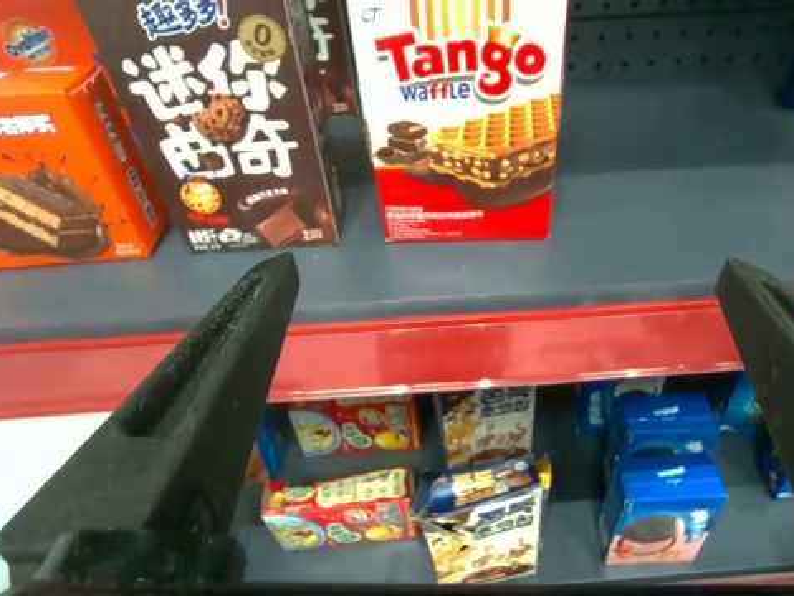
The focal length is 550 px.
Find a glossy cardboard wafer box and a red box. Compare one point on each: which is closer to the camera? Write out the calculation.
Glossy cardboard wafer box: pixel (47, 201), depth: about 28.8 cm
Red box: pixel (341, 512), depth: about 55.6 cm
Compare the depths: 28.8 < 55.6
Answer: glossy cardboard wafer box
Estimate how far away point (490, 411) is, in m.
0.59
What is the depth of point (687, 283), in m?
0.29
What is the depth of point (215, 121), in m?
0.26
